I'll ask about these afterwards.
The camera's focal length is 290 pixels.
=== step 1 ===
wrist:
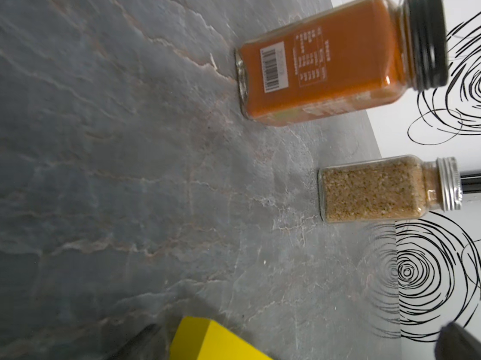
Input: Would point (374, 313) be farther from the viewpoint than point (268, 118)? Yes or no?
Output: Yes
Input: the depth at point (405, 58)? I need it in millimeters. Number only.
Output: 115
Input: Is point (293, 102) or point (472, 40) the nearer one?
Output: point (293, 102)
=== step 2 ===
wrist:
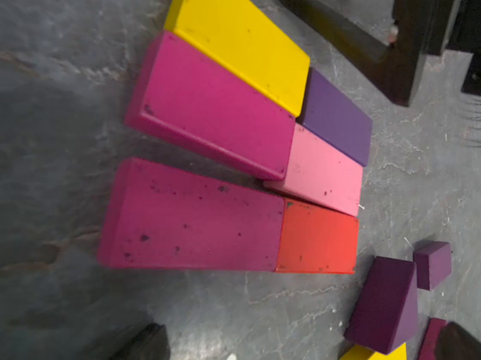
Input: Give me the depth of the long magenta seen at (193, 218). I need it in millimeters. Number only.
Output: 97
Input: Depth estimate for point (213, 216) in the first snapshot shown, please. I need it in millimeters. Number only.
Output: 141
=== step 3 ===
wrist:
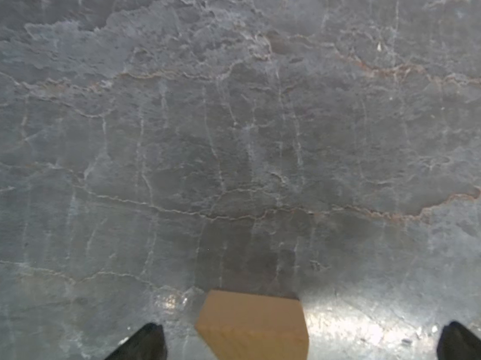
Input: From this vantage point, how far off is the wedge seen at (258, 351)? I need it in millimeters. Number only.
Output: 103
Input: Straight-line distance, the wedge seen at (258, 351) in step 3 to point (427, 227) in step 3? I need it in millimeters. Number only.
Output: 89
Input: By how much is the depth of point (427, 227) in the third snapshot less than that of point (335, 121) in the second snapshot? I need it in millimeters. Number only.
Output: 24
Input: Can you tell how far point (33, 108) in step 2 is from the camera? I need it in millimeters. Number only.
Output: 89
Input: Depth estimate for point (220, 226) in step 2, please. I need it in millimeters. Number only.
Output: 103
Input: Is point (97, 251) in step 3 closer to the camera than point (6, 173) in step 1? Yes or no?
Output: No
